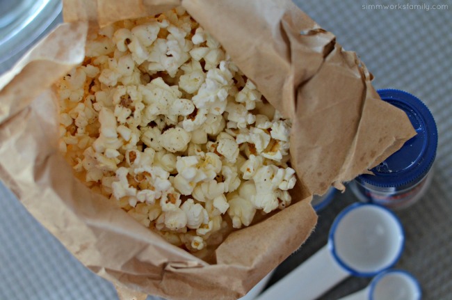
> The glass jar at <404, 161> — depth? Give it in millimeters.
523 millimeters
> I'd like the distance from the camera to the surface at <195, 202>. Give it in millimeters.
506 millimeters
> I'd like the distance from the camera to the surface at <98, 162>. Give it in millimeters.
487 millimeters
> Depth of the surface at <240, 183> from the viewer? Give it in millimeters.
515 millimeters
